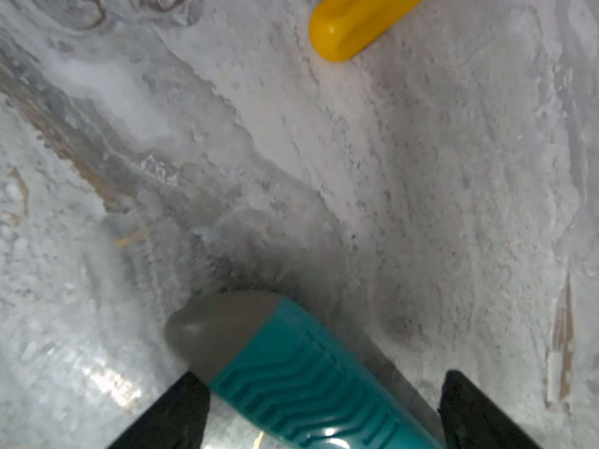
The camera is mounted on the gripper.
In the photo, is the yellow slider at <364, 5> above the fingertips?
Yes.
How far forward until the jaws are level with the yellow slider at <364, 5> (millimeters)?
47 mm.
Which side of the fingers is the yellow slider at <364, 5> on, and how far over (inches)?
Right: 0.5 in.
